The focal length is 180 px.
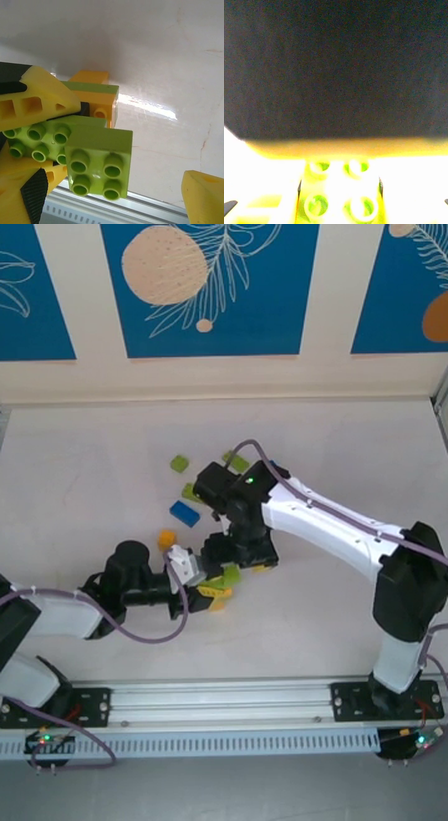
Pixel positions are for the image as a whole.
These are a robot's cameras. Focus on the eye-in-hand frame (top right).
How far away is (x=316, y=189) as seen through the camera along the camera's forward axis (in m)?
0.07

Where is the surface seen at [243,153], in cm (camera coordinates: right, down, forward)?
(-10.0, 4.5, 19.8)

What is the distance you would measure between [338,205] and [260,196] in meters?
0.03

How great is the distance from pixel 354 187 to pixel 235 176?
0.512 ft

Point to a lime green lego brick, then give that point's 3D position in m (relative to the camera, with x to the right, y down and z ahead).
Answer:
(336, 204), at (0.000, 0.034, 0.067)

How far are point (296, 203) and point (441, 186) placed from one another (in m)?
0.17

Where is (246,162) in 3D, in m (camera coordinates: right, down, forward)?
(-0.093, 0.052, 0.191)

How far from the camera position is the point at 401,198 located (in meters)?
0.07

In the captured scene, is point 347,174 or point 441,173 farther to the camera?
point 441,173

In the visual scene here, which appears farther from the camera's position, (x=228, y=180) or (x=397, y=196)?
(x=228, y=180)

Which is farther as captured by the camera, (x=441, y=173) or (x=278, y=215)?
(x=441, y=173)

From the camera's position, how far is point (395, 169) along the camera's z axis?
0.19 m

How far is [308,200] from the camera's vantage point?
0.221 feet

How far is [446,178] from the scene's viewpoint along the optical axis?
0.610ft

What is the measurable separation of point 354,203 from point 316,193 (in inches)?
0.58

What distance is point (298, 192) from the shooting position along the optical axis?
0.224 ft

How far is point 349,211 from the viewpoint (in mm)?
65

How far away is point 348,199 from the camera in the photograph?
0.224 ft
